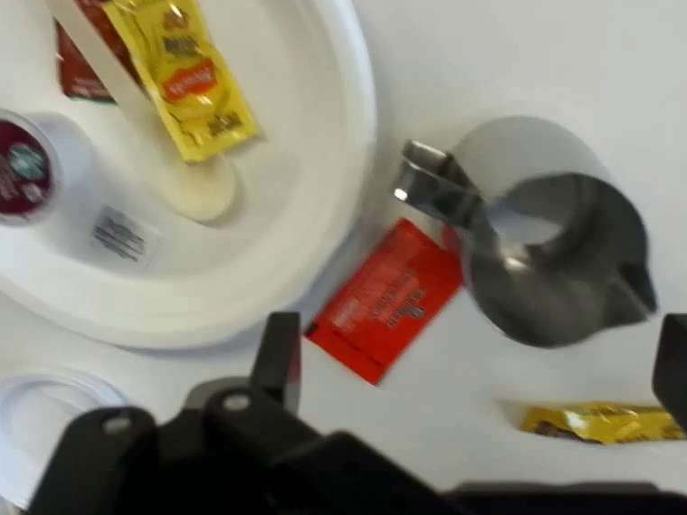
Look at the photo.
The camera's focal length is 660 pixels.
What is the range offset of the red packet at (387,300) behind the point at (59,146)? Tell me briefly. It's 5.4 cm farther away.
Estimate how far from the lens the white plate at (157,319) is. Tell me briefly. Close to 34.2 cm.
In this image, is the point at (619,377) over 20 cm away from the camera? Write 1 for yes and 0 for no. 1
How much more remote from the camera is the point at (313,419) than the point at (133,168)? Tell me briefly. 5.0 cm behind.
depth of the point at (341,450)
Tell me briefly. I'd say 9.5 cm.
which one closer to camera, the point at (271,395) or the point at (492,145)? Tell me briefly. The point at (271,395) sits closer.
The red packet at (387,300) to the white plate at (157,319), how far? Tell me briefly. 11.9 cm or so.
